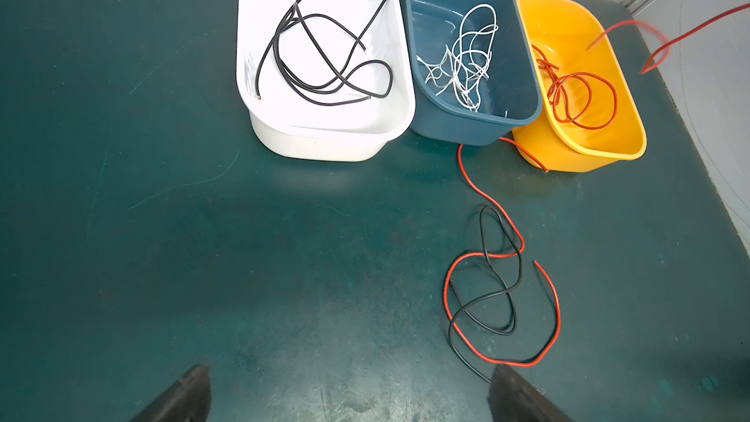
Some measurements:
The approach-axis offset between the TCP and the white bin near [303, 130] is 18.4 cm.
The lateral correction needed for the white bin is to the left.
From the wrist cam's viewpoint, getting the tool on the white bin means going up.
